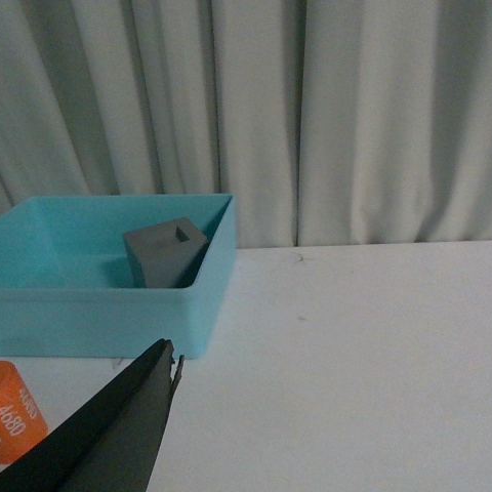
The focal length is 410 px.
whats the distance to the cylinder near x=0, y=411 from the gripper fingers
349 millimetres
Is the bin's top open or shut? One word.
Open
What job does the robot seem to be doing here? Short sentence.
It looks like a pick-and-place task, moving objects into or out of a container on the table.
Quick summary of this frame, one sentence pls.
A light blue bin holding a dark grey block sits on a white table in front of pale curtains, with an orange object with printed numbers and a dark gripper finger at the lower left.
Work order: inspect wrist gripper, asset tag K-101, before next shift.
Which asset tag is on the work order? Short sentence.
The asset tag is K-101.
